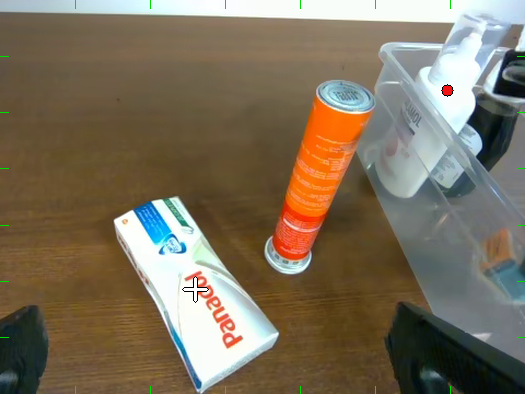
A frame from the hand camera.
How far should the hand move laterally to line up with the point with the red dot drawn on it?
6.3 inches to the right
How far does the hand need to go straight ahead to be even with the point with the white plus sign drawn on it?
3.7 inches
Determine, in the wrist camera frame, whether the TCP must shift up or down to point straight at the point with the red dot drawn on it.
up
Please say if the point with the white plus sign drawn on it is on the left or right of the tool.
left
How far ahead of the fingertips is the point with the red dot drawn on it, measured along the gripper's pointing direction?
7.3 inches
